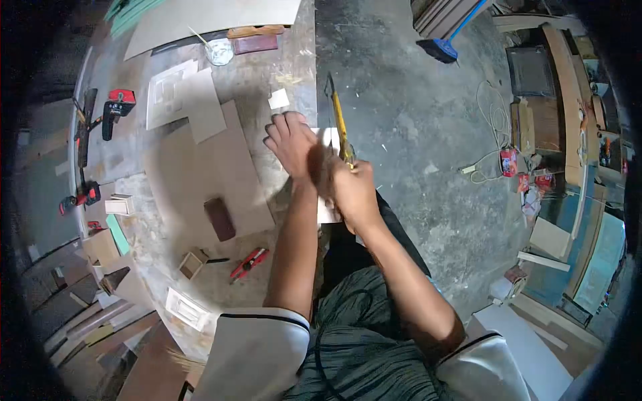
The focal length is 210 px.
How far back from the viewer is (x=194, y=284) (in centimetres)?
49.8

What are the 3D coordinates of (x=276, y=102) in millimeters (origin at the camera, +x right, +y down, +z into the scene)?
(-107, -225, 394)

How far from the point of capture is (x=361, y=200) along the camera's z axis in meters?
0.264

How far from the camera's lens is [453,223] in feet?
4.644

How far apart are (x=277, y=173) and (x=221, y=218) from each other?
17.1cm

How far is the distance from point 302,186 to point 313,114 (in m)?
0.166

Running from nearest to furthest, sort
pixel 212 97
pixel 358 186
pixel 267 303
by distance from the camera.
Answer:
1. pixel 267 303
2. pixel 358 186
3. pixel 212 97

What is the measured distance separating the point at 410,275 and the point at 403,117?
1233 millimetres

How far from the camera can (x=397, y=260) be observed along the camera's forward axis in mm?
248

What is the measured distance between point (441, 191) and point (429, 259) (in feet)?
1.851

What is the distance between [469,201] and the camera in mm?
1383

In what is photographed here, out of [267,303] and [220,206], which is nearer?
[267,303]

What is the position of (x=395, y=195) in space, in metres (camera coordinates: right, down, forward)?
(0.469, -0.078, 1.331)

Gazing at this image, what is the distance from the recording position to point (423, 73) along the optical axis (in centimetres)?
111.7

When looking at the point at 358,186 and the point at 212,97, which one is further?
the point at 212,97

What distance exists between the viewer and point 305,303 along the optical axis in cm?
24.4

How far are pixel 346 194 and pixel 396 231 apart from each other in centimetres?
47.4

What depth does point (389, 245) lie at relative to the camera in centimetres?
25.2

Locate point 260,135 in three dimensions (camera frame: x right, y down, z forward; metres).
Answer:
(-0.141, -0.156, 0.411)

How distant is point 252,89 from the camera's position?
0.379 metres

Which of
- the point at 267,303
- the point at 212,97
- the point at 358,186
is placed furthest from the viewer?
the point at 212,97

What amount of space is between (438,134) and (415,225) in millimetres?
683

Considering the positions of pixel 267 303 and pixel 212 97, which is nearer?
pixel 267 303
